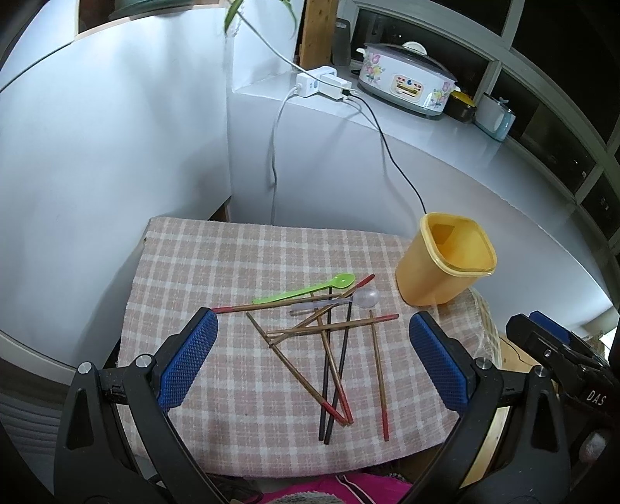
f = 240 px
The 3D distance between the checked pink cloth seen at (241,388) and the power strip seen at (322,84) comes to 57.5 cm.
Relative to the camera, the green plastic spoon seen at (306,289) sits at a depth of 37.8 cm.
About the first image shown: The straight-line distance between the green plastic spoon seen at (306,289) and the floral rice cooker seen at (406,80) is 52.2 cm.
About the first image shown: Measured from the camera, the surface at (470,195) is 39.0 cm away.
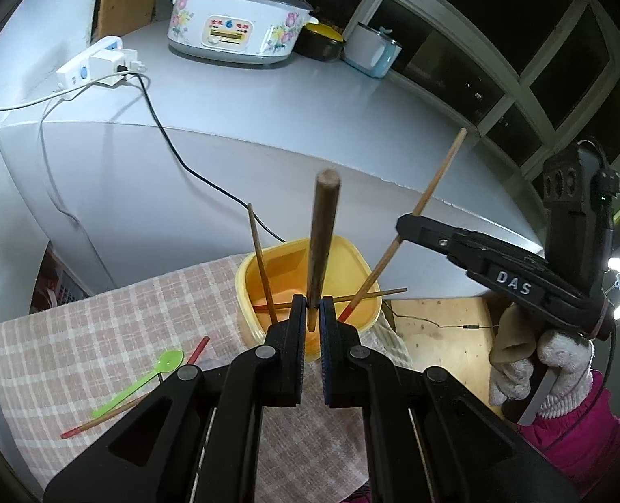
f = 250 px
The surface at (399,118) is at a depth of 48.3 cm.
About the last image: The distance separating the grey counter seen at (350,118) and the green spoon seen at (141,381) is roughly 49.6 cm.
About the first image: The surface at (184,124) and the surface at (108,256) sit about 27.8 cm from each other.
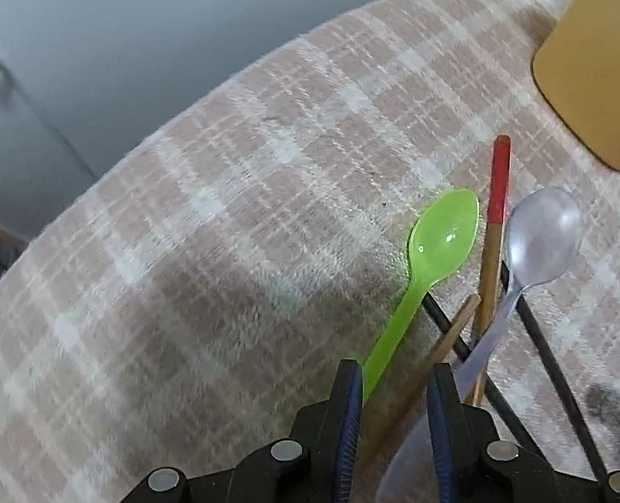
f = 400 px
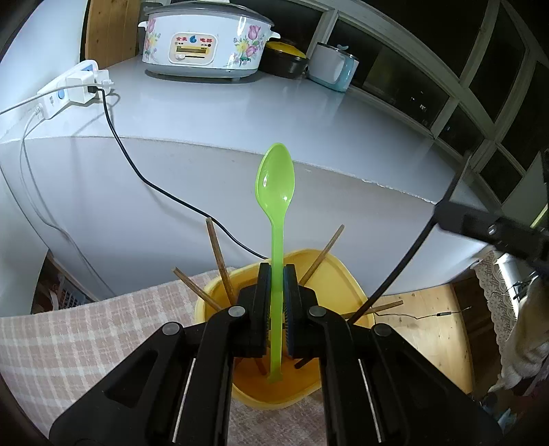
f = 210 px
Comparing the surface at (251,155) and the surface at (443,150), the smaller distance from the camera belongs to the surface at (251,155).
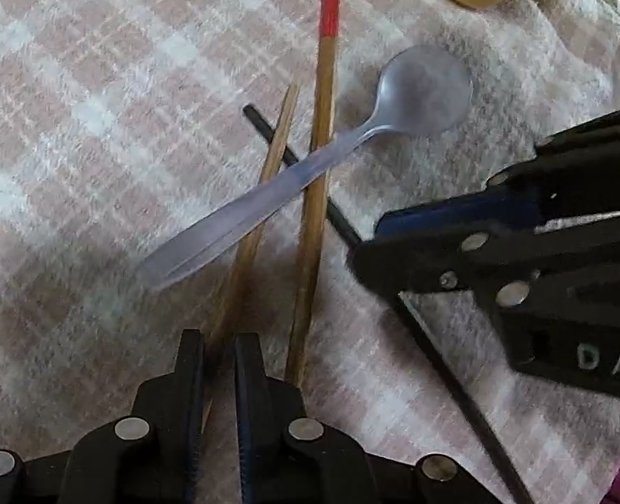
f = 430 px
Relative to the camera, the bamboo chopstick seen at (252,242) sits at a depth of 12.8 cm.
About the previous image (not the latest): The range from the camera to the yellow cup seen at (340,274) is 19.6 cm.
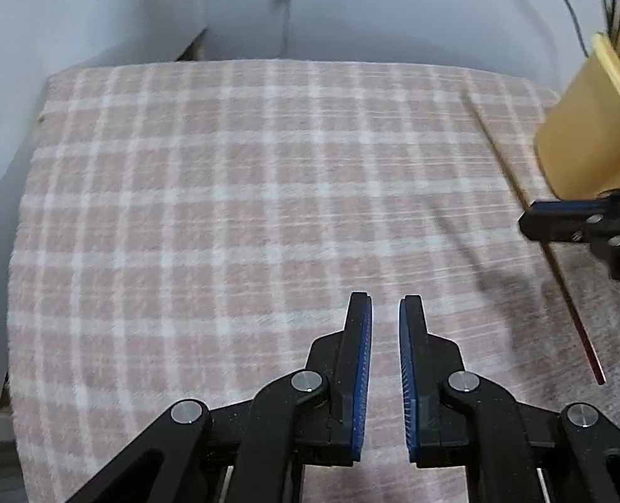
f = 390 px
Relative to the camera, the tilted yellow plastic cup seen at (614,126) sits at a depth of 20.4 cm.
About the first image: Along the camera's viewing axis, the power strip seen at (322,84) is 42.8 cm out.
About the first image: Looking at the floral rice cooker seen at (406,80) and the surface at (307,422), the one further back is the floral rice cooker seen at (406,80).
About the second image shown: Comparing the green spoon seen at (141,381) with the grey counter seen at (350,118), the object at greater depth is the grey counter.
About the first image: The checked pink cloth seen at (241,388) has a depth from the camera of 27.2 cm.
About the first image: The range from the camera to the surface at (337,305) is 37.5 cm.
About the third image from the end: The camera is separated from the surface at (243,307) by 8.0 cm.
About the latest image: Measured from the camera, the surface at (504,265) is 27.6 cm away.
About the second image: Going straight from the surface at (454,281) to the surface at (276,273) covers 68.1 cm.
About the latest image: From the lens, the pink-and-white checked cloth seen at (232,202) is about 27.9 cm away.
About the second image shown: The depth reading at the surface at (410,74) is 79.1 cm.
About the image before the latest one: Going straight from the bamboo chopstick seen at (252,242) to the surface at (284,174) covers 2.4 cm.
